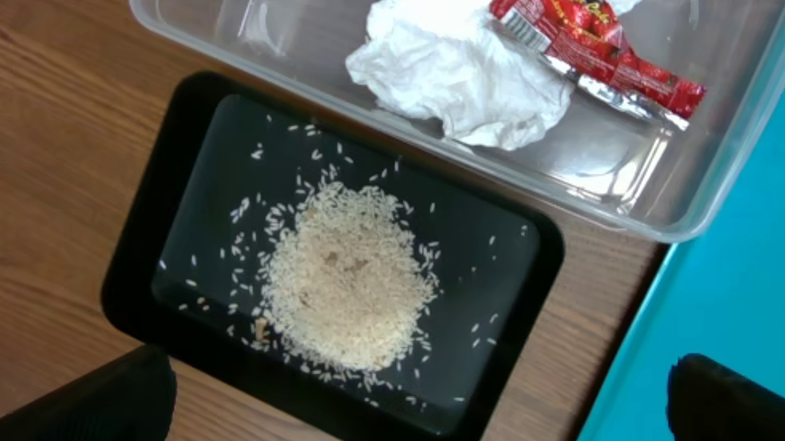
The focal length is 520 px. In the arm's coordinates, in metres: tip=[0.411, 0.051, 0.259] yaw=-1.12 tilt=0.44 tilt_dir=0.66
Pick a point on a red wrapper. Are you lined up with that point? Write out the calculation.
Red wrapper: pixel (552, 7)
Spot straight below the gripper: (459, 232)
Gap right in the image ~ 0.055 m
Gap up in the image ~ 0.142 m
Image right, in the arm's axes = (cos(yaw), sin(yaw)) = (cos(-1.12), sin(-1.12)) = (0.436, -0.900)
Image up, in the arm's axes = (-sin(yaw), cos(yaw)) = (0.900, 0.436)
Move = gap right * image right + gap up * image up = 0.055 * (0.436, -0.900) + 0.142 * (0.900, 0.436) = (0.152, 0.012) m
New position = tip + move = (0.411, 0.051) + (0.152, 0.012) = (0.563, 0.063) m
Length of the move = sqrt(0.152**2 + 0.012**2) = 0.152 m
Lined up (within 0.02 m)? 0.152 >= 0.02, so no
